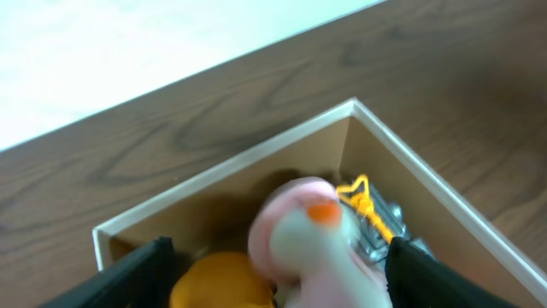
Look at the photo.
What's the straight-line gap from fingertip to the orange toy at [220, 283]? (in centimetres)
~9.8 centimetres.
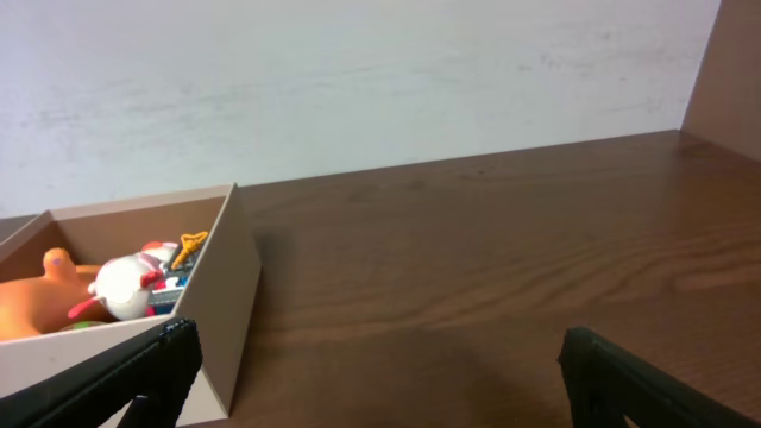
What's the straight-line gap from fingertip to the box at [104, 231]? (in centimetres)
~39.3 centimetres.
